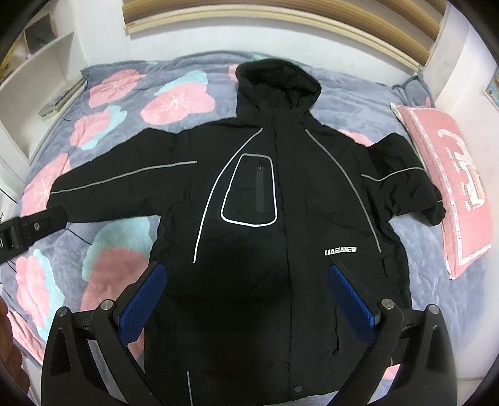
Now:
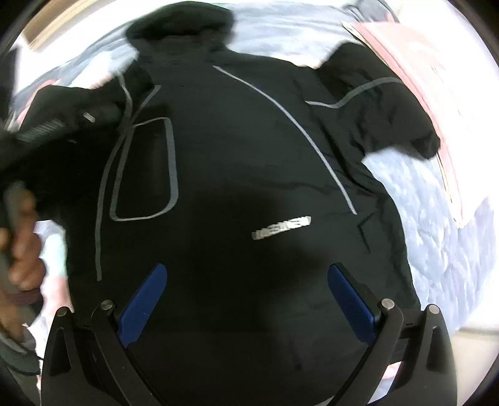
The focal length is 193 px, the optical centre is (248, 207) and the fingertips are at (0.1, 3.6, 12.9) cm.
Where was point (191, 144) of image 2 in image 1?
[285, 183]
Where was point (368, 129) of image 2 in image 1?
[397, 200]
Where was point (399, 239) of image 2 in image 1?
[406, 273]
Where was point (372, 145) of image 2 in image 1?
[397, 211]
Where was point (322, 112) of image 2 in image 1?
[370, 183]
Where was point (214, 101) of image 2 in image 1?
[304, 158]
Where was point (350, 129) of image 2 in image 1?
[385, 198]
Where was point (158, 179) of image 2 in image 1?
[259, 200]
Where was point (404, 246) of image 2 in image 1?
[408, 280]
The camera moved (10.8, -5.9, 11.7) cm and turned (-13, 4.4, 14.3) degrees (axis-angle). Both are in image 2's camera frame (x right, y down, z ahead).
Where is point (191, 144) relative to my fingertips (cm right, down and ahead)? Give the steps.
In image 1: (285, 183)
Lens distortion: too large to triangulate
Estimated depth ≈ 25.5 cm
Right of the camera ≈ -8.1 cm
Down from the camera ≈ -9.0 cm
Offset = (right, down, depth) - fingertips = (-8.1, -9.0, 25.5) - (0.1, 3.6, 12.9) = (-8.2, -12.6, 12.6) cm
If I closed now, would that point be between the fingertips? no
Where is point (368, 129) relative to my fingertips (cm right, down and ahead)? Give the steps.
In image 1: (397, 200)
Lens distortion: too large to triangulate
Estimated depth ≈ 22.6 cm
Right of the camera ≈ 17.6 cm
Down from the camera ≈ -11.5 cm
Offset = (right, down, depth) - fingertips = (17.6, -11.5, 22.6) - (0.1, 3.6, 12.9) = (17.5, -15.1, 9.7) cm
If I closed now, would that point be between the fingertips? no
